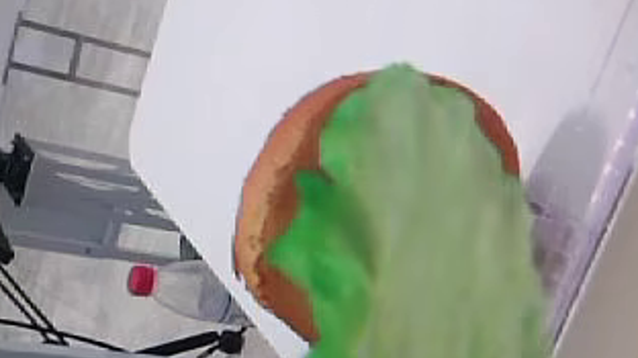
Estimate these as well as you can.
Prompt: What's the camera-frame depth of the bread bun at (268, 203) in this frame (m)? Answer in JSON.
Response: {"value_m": 0.288}

